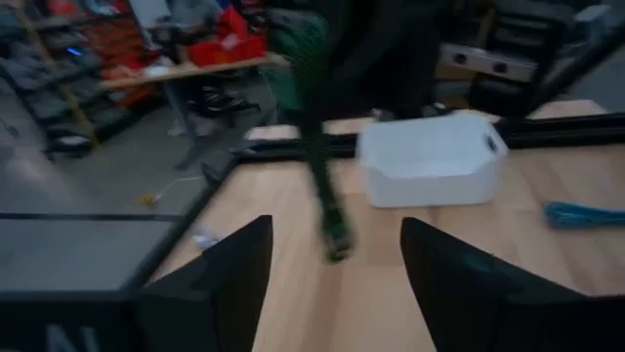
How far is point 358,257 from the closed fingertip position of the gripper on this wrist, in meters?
0.320

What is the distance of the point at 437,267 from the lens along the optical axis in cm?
8.3

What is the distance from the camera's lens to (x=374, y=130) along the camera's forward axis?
1.816 feet

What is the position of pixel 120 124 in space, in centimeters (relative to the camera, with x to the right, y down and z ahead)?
(-242.0, -67.7, 391.4)

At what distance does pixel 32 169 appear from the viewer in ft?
10.988

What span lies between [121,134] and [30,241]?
74.77 inches

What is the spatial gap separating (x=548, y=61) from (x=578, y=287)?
11.48 inches

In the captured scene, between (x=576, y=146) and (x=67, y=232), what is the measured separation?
2.841 m

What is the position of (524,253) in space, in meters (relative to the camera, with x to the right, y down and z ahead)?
(0.249, 0.088, 0.370)

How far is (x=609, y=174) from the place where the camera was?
17.84 inches

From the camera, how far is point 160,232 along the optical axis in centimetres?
202.9

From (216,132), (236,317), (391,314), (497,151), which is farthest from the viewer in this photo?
(216,132)

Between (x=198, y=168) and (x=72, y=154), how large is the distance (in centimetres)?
191.4

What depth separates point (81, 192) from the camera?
2730 mm

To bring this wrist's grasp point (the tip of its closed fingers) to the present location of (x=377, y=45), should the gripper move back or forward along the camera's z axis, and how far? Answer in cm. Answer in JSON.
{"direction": "forward", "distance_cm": 4.9}

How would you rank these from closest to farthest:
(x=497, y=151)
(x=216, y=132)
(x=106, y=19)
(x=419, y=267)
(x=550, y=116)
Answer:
(x=419, y=267)
(x=497, y=151)
(x=550, y=116)
(x=216, y=132)
(x=106, y=19)

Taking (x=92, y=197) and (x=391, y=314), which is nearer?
(x=391, y=314)

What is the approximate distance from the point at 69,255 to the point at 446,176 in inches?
95.00

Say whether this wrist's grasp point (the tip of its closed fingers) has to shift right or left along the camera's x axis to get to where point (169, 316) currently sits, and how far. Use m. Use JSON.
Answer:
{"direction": "left", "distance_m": 0.029}

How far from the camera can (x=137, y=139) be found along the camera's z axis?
3593mm

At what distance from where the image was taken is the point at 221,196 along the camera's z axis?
0.608m

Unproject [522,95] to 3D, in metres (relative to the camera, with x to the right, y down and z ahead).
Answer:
(0.110, -0.044, 0.165)

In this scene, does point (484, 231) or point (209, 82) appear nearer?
point (484, 231)

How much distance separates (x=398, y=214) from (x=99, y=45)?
14.533 feet

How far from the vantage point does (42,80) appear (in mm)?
3219

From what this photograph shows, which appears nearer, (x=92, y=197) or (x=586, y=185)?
(x=586, y=185)

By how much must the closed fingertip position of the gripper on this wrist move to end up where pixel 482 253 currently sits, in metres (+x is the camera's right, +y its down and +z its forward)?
(0.032, -0.001, -0.032)
